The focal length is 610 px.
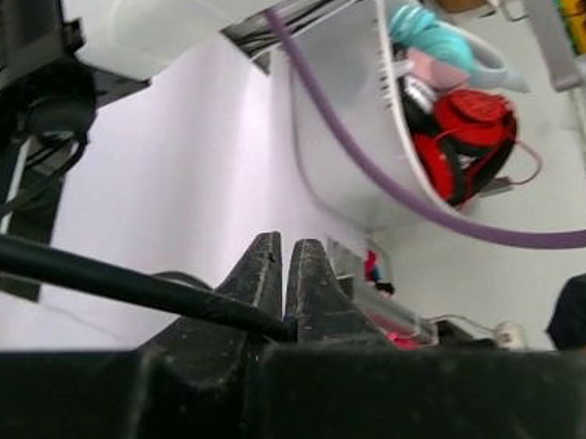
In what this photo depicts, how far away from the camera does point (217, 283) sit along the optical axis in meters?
0.575

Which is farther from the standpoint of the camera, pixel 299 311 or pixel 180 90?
pixel 180 90

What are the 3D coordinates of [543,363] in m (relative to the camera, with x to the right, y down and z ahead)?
(0.014, 0.008, 0.034)

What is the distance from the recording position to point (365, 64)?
69.1 cm

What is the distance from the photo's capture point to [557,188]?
2182 mm

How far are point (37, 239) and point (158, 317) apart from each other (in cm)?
12.1

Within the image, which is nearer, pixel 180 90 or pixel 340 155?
pixel 180 90

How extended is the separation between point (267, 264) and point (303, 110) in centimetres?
65.3

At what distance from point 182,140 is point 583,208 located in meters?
1.921

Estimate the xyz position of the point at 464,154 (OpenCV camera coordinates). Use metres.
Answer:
(0.204, -0.078, 0.713)

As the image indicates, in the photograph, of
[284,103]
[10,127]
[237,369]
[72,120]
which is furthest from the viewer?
[284,103]

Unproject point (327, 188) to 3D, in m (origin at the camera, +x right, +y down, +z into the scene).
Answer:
(0.043, -0.039, 0.747)

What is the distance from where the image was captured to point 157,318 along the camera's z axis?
0.501 m

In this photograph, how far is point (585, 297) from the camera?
0.846 metres

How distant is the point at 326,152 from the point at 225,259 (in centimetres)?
20.8

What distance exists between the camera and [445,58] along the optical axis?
73.7cm

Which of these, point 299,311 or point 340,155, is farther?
point 340,155

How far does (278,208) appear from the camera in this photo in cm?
68.9

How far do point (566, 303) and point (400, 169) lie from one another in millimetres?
376

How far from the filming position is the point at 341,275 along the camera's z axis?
77.6cm

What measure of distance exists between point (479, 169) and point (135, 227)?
0.458 meters

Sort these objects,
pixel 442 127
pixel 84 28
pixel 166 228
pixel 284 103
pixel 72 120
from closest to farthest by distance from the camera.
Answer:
pixel 84 28
pixel 72 120
pixel 166 228
pixel 442 127
pixel 284 103

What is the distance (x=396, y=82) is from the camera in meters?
0.667
